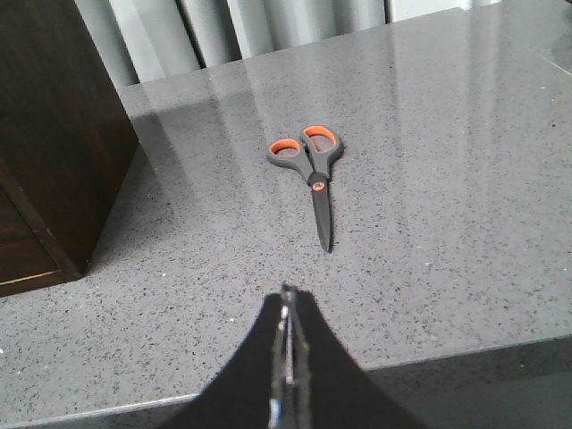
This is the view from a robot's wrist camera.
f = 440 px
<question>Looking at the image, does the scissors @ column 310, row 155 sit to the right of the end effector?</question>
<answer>yes</answer>
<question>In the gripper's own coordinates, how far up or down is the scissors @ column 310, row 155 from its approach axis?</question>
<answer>down: 0.040 m</answer>
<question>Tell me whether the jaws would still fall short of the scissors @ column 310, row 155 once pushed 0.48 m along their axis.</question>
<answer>no</answer>
